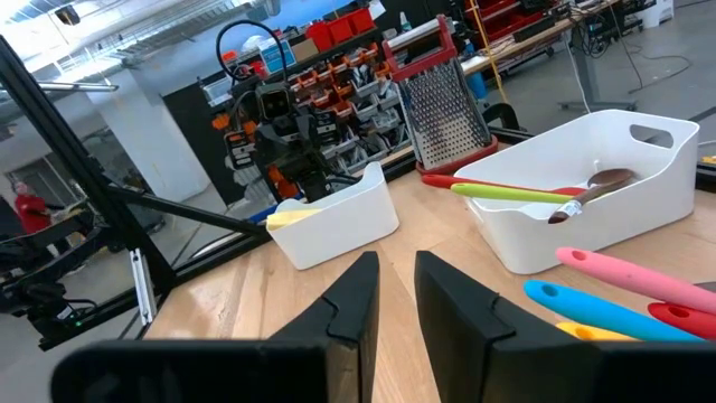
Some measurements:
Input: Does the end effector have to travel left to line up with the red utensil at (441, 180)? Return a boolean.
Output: false
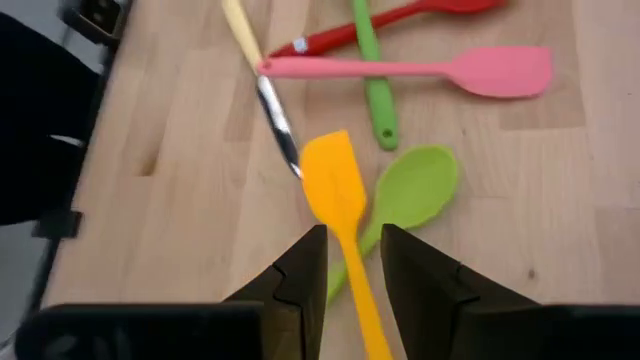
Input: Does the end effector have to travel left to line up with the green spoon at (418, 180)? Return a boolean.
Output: false
